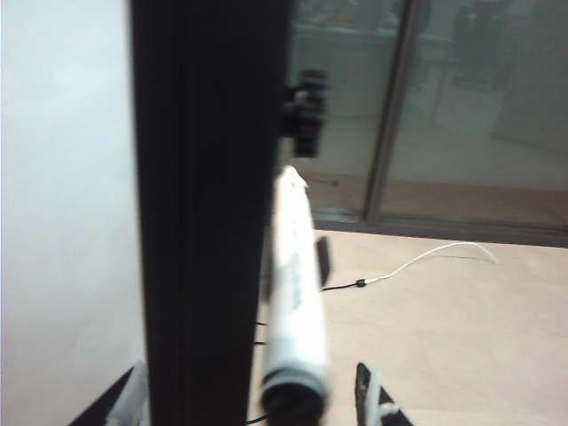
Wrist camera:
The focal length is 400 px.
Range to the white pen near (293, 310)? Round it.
The white pen near (293, 310) sits about 10 centimeters away.

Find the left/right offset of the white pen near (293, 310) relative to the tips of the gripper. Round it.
About 1 centimeter right, I think.

